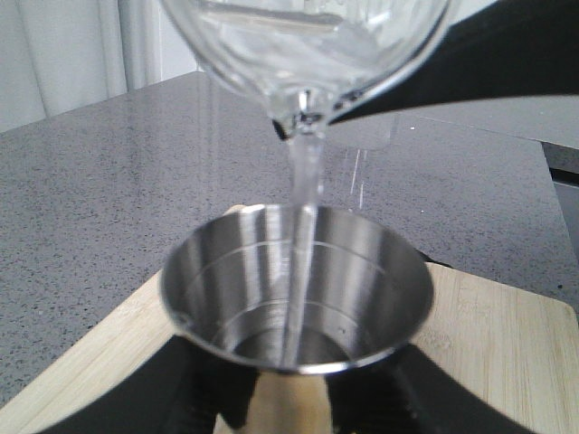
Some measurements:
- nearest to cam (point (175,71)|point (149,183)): Point (149,183)
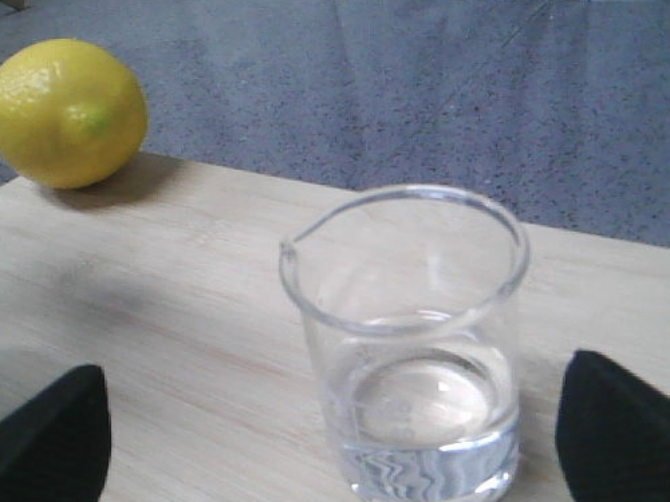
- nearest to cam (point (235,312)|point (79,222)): Point (235,312)
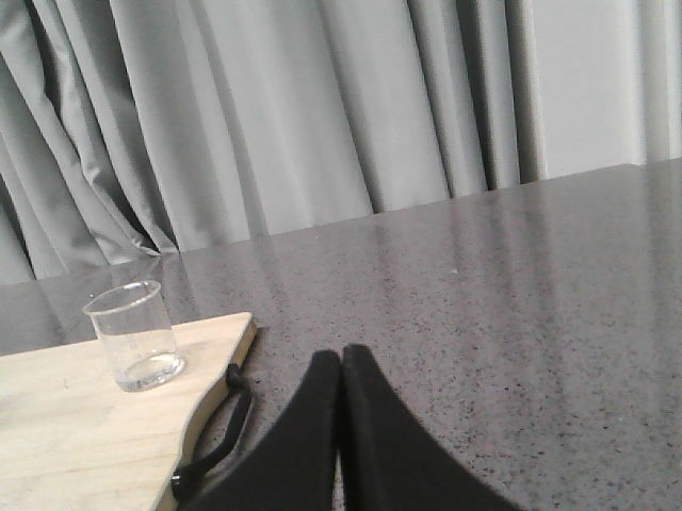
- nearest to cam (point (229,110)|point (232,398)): Point (232,398)
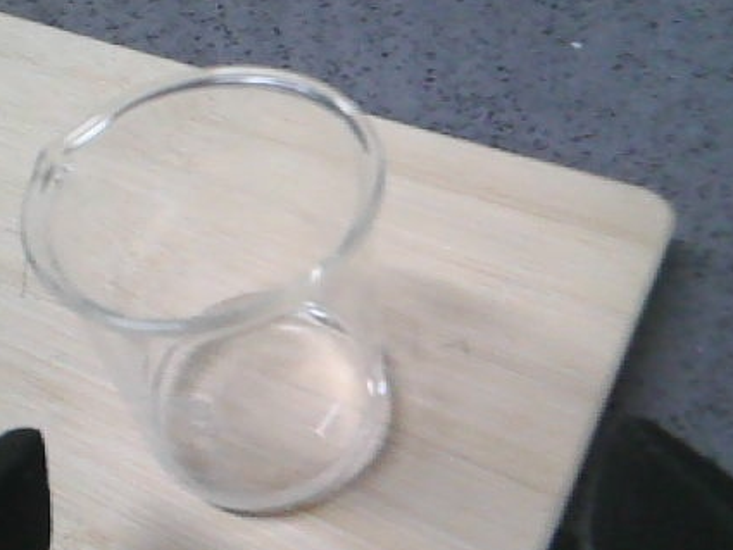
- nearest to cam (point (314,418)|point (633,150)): Point (314,418)
